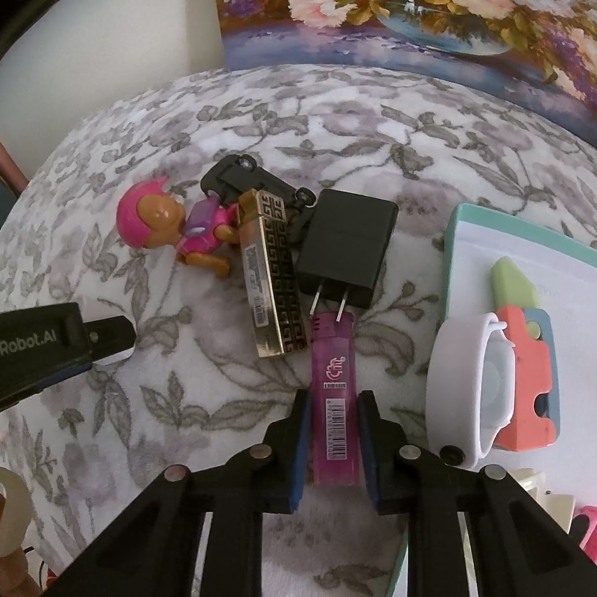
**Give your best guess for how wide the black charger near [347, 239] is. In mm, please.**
Roughly 36 millimetres

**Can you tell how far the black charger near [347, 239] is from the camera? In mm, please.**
Roughly 124 millimetres

